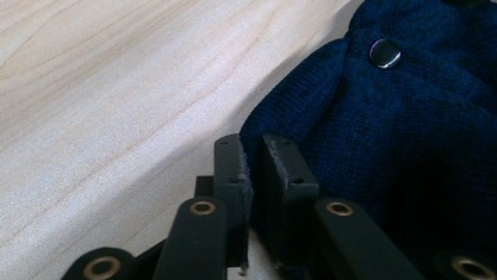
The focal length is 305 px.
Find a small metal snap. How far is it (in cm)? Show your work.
Location: (385, 53)
Endpoints: (374, 42), (395, 63)
Size in the image = sqrt((395 - 374)^2 + (63 - 42)^2) = 30 px
Real size: about 1.1 cm
Depth = focal length * real size / size in the image = 305 * 1.1 / 30 = 11.2 cm
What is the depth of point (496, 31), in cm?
11.8
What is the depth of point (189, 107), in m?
0.122
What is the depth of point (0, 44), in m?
0.116
